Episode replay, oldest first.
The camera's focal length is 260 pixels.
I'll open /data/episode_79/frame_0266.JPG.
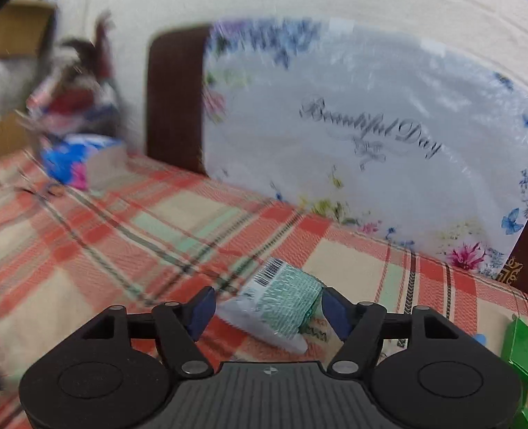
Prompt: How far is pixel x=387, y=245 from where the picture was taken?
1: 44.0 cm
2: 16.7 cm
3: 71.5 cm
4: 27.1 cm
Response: 4

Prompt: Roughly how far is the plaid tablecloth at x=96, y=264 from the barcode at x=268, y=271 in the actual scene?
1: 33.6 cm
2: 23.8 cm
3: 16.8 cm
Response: 3

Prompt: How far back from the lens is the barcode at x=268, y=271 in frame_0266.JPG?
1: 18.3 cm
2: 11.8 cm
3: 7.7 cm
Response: 1

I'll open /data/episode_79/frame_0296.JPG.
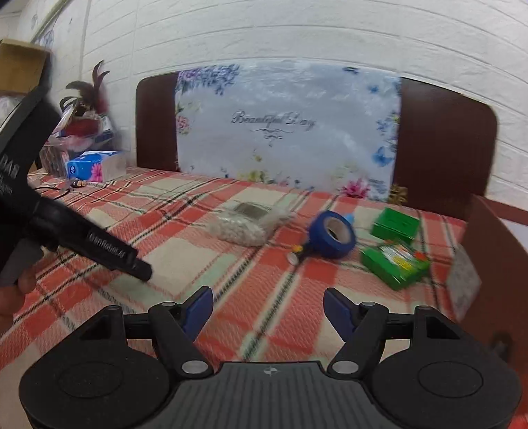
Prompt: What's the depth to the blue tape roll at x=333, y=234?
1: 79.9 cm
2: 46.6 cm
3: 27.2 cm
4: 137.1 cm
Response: 3

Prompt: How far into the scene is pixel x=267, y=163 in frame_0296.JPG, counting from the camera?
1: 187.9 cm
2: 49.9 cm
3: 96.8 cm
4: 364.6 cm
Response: 2

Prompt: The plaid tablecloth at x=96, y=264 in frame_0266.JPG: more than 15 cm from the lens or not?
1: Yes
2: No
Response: 1

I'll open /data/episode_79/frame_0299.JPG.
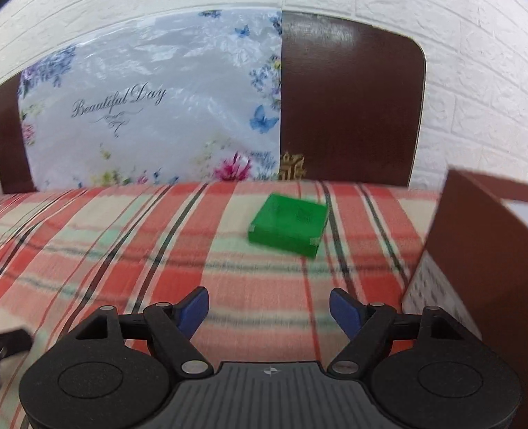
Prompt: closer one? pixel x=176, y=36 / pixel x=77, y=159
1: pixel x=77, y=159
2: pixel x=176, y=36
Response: 2

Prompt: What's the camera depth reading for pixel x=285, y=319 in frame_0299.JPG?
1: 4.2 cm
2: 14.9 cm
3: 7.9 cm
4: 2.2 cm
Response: 2

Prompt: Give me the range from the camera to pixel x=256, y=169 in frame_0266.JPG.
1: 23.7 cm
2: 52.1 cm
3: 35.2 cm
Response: 3

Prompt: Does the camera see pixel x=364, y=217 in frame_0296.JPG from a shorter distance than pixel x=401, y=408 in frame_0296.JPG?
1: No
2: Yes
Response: 1

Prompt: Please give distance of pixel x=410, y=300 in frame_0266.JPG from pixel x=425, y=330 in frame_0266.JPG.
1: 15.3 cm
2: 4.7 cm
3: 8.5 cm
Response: 1

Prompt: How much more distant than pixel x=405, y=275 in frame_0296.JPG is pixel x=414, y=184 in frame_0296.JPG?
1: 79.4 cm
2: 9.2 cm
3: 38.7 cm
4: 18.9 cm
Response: 4

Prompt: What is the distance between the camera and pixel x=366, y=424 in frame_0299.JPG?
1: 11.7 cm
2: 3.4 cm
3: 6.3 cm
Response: 2

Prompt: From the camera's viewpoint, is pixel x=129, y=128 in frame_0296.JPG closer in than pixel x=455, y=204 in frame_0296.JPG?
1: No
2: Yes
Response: 1

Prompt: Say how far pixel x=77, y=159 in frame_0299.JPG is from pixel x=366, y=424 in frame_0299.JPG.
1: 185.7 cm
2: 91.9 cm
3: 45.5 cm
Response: 3

